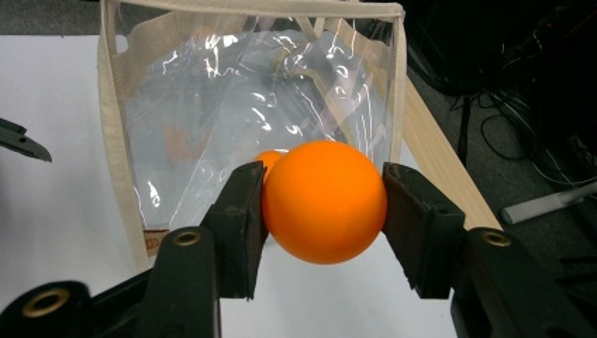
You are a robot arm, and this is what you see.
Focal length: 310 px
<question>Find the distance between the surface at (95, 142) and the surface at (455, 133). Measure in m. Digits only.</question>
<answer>1.486</answer>
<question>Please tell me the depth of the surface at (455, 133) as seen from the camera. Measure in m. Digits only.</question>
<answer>1.437</answer>
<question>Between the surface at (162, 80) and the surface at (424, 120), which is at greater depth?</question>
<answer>surface at (424, 120)</answer>
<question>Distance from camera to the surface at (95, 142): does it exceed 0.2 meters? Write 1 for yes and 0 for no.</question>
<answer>1</answer>
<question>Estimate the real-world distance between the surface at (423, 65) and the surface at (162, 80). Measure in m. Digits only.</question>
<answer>1.516</answer>
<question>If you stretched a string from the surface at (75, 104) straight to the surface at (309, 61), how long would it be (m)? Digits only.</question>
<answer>0.267</answer>
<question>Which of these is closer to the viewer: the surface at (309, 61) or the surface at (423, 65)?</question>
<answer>surface at (309, 61)</answer>
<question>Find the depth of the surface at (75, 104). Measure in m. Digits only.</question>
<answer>0.309</answer>
